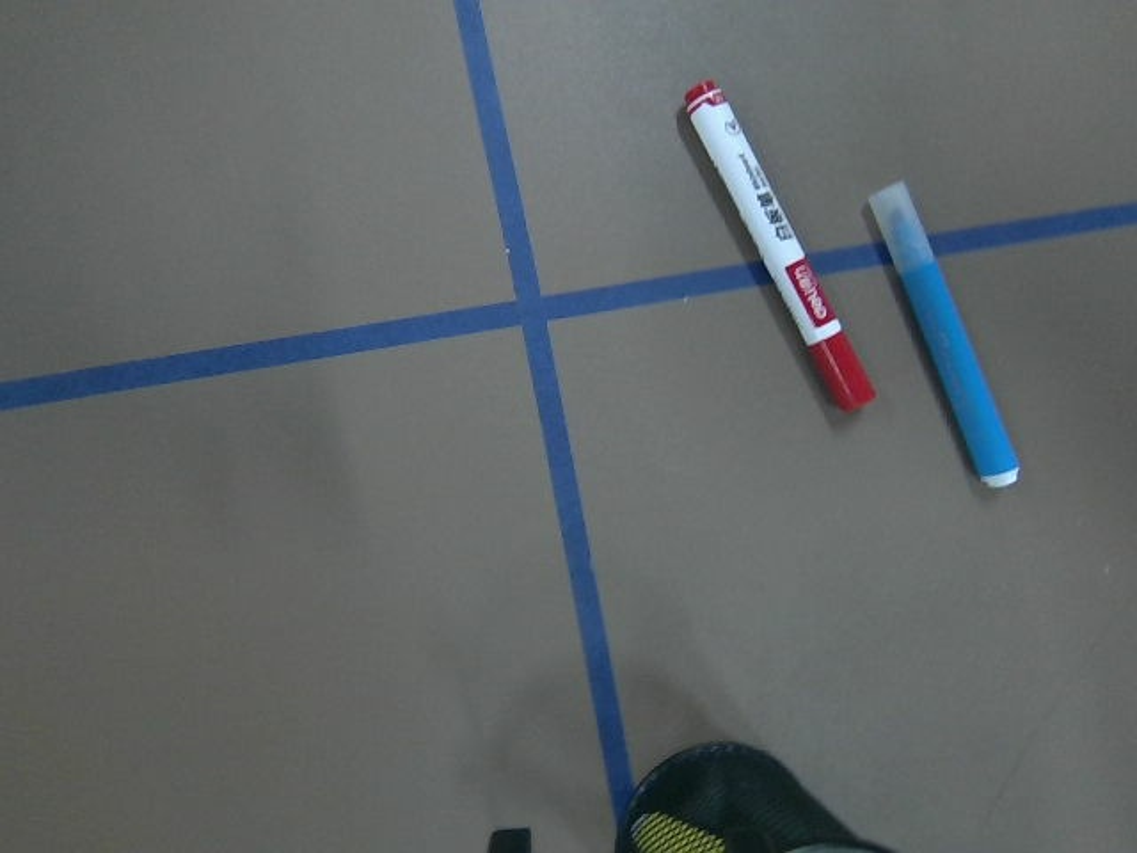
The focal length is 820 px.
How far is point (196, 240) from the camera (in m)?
0.308
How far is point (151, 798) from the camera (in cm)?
29.8
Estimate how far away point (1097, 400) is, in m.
0.360
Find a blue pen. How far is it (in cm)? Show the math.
Position in the image: (933, 306)
Endpoints: (886, 188), (1005, 485)
Size in pixels = √((1005 − 886)² + (485 − 188)²) = 320 px
Actual size ≈ 13.1 cm
Distance = focal length × actual size ÷ size in pixels = 820 × 13.1 ÷ 320 = 33.6 cm
